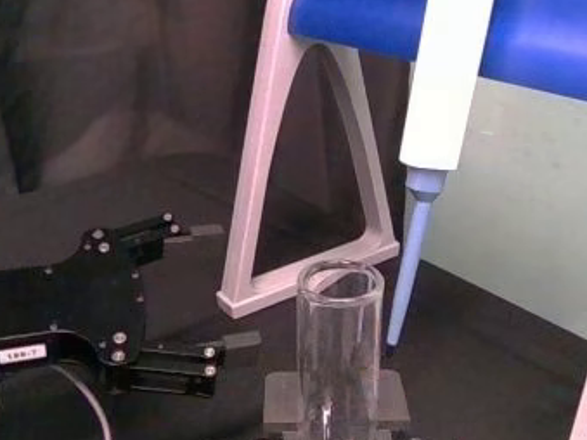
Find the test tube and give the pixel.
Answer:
(338, 355)

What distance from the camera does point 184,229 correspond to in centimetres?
38.8

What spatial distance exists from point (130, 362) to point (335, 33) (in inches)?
9.07

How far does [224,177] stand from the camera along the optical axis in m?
0.771

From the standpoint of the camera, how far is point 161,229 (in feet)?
1.262

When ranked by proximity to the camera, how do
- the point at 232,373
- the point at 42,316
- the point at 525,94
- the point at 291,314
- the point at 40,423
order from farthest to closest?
1. the point at 525,94
2. the point at 291,314
3. the point at 232,373
4. the point at 40,423
5. the point at 42,316

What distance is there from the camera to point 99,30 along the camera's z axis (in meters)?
0.737

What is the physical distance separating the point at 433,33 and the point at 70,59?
0.530 meters

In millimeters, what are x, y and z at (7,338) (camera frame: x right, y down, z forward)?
(-130, 54, 311)

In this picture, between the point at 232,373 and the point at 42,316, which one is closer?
the point at 42,316

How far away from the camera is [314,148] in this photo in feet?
3.031

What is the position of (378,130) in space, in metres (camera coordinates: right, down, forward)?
(0.111, -0.117, 0.888)

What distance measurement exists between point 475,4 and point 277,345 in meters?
0.278

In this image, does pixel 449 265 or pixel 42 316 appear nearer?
pixel 42 316

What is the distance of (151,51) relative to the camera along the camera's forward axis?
78.0 cm

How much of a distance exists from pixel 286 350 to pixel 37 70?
1.425ft

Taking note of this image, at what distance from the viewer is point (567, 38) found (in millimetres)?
293

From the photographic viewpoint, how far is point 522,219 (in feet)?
2.850
